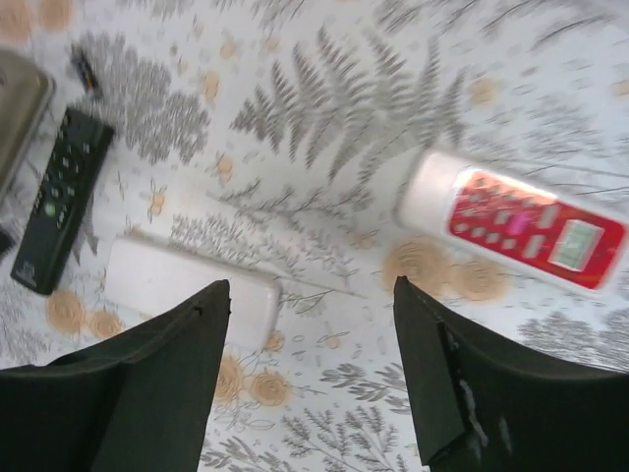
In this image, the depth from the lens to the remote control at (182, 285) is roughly 279 millimetres.
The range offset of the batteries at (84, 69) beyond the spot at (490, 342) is 201 millimetres.
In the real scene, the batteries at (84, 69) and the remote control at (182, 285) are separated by 180 millimetres, point to point.
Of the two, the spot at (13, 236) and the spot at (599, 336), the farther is the spot at (13, 236).
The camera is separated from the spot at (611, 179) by 230 millimetres.
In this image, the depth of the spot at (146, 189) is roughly 295 millimetres.
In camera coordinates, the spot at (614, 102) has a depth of 225 millimetres.
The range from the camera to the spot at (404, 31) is 244 millimetres.
